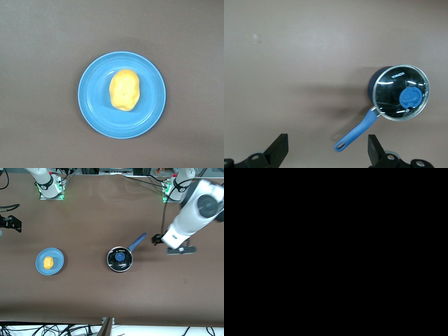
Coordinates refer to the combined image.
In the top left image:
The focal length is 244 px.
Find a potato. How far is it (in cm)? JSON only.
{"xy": [124, 90], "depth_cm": 51.9}
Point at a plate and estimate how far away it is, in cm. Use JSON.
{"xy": [92, 93], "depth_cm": 56.3}
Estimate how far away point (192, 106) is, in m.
0.588
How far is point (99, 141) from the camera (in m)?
0.590
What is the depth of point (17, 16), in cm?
54.3
